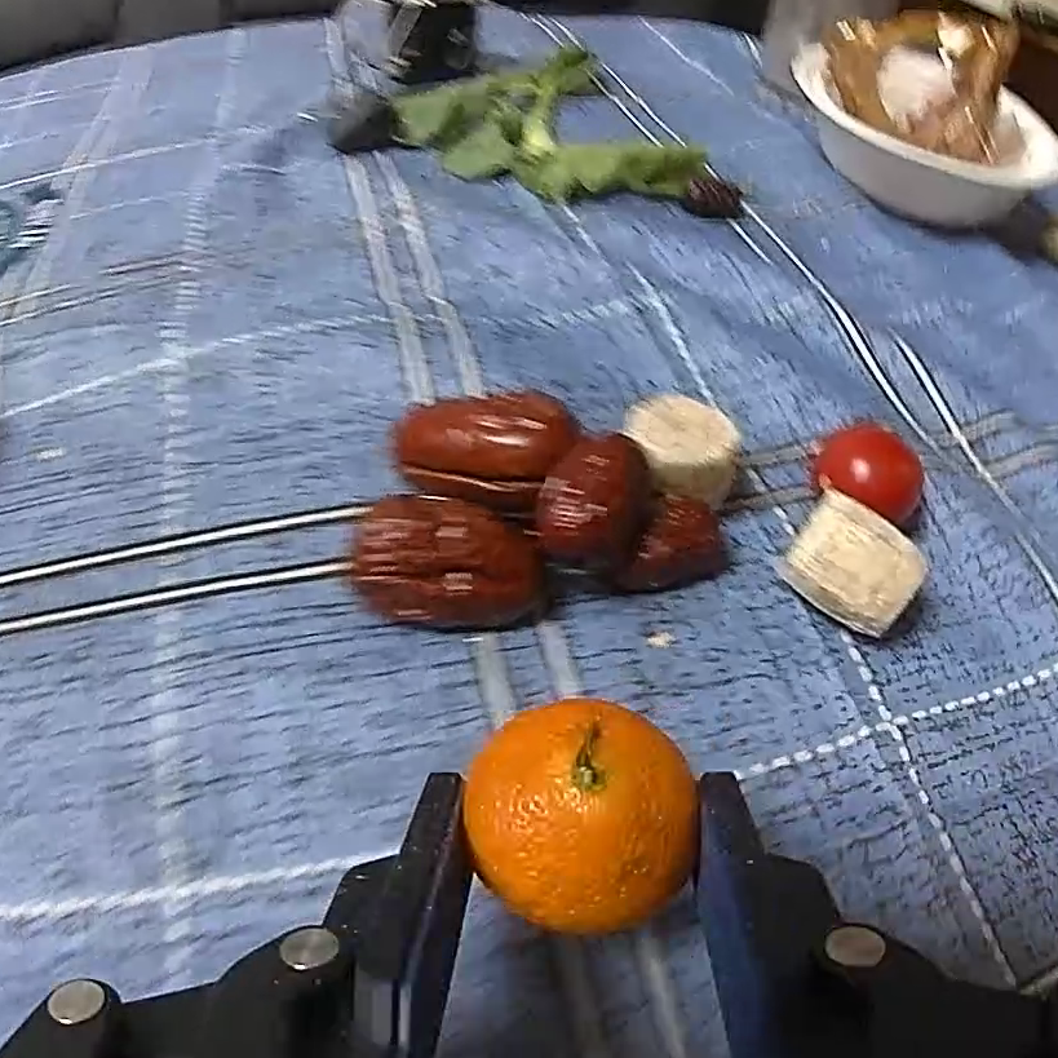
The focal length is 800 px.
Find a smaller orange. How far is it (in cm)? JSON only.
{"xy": [583, 805], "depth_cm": 10.1}
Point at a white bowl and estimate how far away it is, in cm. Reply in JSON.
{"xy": [926, 187], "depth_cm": 31.8}
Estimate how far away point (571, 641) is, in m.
0.17
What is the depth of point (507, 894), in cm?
10.3
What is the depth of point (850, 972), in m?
0.07
